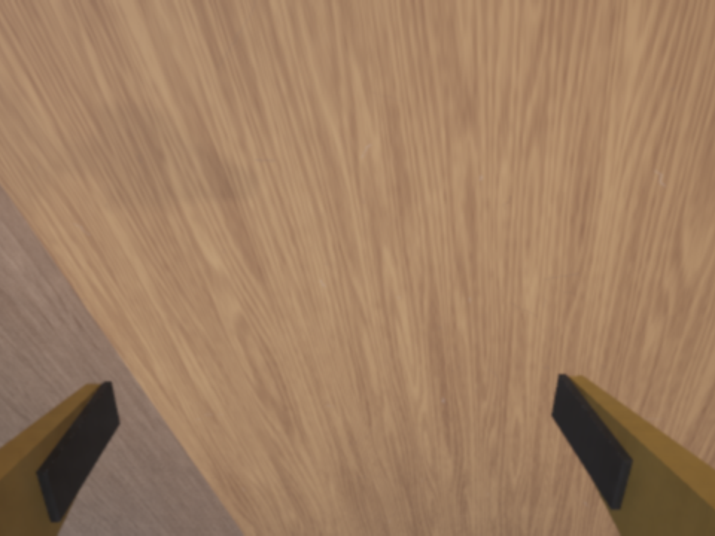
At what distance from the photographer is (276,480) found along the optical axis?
1.358ft

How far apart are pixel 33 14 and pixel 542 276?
24.8cm

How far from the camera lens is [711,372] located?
0.28 m

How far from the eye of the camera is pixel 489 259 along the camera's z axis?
0.799 feet

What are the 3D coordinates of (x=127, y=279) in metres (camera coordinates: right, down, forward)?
(-0.132, 0.006, 0.282)

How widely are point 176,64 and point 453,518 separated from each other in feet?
1.30

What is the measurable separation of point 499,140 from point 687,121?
2.69 inches

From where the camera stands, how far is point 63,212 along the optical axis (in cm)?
25.6

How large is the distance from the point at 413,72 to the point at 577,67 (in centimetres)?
5.9

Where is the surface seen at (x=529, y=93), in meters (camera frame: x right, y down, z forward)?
(0.066, -0.067, 0.191)

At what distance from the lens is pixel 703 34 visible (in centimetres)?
17.3

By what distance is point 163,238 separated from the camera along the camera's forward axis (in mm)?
260

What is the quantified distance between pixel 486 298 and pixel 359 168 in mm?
97

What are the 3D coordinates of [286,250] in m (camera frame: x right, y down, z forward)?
(-0.036, -0.009, 0.255)

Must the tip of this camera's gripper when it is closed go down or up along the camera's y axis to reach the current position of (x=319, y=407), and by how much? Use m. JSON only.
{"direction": "down", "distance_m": 0.067}

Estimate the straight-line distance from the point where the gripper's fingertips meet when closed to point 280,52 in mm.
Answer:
142

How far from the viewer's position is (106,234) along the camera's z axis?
0.26 m

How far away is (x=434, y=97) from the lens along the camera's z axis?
19.6cm

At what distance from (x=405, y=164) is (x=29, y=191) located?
192 millimetres

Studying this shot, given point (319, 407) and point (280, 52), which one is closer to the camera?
point (280, 52)

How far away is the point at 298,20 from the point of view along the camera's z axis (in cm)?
18.4
